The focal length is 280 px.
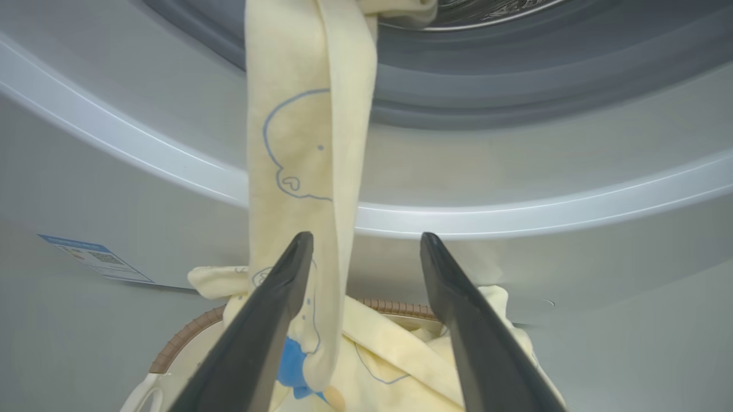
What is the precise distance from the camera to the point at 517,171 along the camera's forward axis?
16.8cm

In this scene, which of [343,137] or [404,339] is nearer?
[343,137]

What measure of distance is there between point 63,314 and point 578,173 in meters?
0.553

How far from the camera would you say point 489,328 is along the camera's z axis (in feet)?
0.206

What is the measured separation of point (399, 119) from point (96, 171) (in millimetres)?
175

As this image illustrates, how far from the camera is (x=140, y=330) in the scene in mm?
337

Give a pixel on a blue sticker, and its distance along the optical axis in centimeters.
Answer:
(95, 258), 28.0 centimeters

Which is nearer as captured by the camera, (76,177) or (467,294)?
(467,294)

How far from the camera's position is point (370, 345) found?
20.2 cm

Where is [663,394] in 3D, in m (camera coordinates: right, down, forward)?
(0.450, 0.300, 0.386)

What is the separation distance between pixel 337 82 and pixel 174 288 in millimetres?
401

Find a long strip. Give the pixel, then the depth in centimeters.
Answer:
(297,142), 12.7 centimeters

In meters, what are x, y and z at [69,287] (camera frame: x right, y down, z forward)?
(-0.383, 0.117, 0.339)

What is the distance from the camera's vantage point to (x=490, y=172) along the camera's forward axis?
0.170 metres

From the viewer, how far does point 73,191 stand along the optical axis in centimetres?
17.5

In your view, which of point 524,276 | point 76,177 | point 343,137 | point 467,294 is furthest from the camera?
point 524,276

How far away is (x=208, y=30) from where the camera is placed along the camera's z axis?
109 millimetres

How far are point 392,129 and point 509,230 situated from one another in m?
0.114

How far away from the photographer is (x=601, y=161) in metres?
0.156
